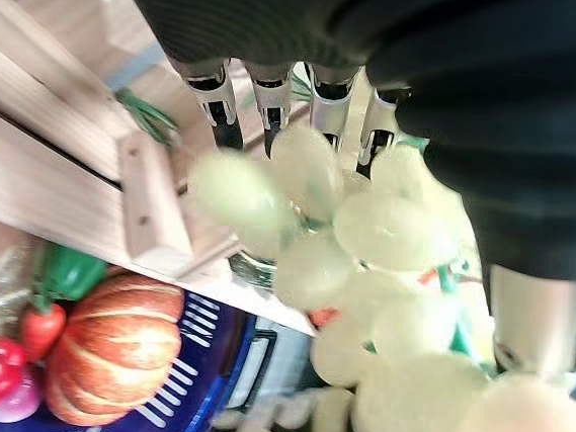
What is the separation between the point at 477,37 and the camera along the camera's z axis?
44 millimetres

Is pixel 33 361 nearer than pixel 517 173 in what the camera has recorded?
No

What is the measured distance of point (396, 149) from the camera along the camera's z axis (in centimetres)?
11.1

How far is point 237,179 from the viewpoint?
0.107 meters

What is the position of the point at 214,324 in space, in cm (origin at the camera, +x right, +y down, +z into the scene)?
(-11.4, 16.7, 48.7)

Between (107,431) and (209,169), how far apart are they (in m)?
0.461

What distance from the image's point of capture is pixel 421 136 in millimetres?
66

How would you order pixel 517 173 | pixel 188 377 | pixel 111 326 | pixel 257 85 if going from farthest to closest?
pixel 188 377
pixel 111 326
pixel 257 85
pixel 517 173

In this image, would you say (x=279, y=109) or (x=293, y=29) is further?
(x=279, y=109)

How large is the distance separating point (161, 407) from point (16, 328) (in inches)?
8.59

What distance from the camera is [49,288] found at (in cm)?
34.9

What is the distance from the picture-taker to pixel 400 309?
3.70 inches

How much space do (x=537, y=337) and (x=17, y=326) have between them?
456mm

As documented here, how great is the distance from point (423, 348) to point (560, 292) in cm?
3.7

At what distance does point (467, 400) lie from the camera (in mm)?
66

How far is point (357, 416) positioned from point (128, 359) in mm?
356

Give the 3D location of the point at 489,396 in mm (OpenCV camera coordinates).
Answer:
(43, 39, 65)

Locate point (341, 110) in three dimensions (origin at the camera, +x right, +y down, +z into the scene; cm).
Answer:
(2.2, -4.2, 12.9)

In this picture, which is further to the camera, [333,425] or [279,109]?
[279,109]

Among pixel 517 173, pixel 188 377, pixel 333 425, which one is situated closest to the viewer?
pixel 517 173

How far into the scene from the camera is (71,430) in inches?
14.94

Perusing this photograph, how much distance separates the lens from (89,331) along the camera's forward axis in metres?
0.360

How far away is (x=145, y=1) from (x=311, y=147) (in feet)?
0.201
